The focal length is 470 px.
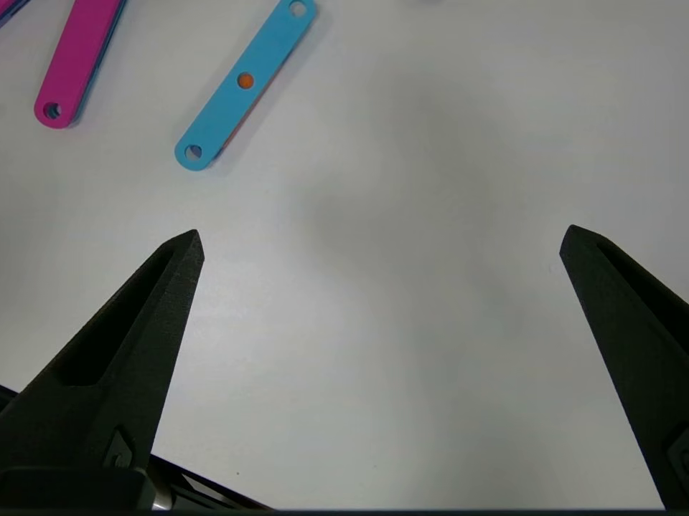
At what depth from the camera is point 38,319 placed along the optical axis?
273mm

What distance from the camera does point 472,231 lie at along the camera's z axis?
293 mm

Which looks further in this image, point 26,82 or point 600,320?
point 26,82

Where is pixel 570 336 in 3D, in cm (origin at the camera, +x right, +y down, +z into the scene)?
(14.8, 5.2, 30.4)

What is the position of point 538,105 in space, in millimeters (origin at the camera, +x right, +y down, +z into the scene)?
(122, -95, 292)

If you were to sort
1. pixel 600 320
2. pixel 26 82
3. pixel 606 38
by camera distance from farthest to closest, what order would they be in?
pixel 606 38 → pixel 26 82 → pixel 600 320

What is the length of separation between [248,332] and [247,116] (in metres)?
0.129

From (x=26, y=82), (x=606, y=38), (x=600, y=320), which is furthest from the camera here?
(x=606, y=38)

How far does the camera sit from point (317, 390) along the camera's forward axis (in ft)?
0.955

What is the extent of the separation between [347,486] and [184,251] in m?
0.238

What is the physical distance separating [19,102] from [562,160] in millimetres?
325

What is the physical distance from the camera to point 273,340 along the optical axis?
0.287 meters

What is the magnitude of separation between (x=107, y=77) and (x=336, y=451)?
0.263 meters

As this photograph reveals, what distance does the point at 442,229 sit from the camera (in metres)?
0.291

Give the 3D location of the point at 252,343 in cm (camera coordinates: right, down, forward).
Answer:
(-5.6, 5.3, 28.6)

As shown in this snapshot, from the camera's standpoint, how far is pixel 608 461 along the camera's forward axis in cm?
31.2

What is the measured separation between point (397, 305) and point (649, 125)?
0.659ft

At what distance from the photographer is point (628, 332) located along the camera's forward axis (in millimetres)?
94

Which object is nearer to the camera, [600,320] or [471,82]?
[600,320]

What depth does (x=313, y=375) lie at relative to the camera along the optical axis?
29.0 cm

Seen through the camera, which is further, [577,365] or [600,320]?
[577,365]

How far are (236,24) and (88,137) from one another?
0.353 feet

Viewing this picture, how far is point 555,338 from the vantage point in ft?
0.993
